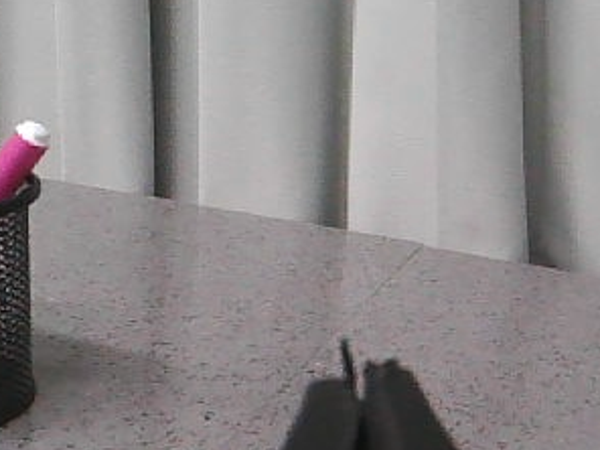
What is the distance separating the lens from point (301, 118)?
72.0 centimetres

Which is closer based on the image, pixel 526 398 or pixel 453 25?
pixel 526 398

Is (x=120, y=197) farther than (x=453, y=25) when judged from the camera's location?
Yes

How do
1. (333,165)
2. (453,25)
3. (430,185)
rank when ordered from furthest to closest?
1. (333,165)
2. (430,185)
3. (453,25)

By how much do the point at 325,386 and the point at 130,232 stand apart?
569 mm

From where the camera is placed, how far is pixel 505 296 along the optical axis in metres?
0.585

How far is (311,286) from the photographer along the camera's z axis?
0.587 meters

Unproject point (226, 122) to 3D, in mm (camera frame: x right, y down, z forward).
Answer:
(-54, -75, 731)

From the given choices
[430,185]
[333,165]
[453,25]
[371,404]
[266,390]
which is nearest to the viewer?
[371,404]

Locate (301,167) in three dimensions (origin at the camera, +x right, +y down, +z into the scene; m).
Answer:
(0.001, -0.043, 0.730)

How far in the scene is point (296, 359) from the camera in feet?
1.623

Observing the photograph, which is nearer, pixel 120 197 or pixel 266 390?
pixel 266 390

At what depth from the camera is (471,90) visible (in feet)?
2.118

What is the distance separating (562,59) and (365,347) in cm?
26.6

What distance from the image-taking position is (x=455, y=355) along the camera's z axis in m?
0.508

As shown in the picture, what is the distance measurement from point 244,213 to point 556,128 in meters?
0.229

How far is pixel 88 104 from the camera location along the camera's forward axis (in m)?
0.764

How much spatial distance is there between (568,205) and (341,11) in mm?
213

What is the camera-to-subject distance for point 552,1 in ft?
2.119

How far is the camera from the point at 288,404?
1.476 ft

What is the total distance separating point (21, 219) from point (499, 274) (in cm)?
31.3

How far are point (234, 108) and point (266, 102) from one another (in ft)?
0.081

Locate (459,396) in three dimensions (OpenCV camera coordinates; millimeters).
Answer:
(74, 80, 463)
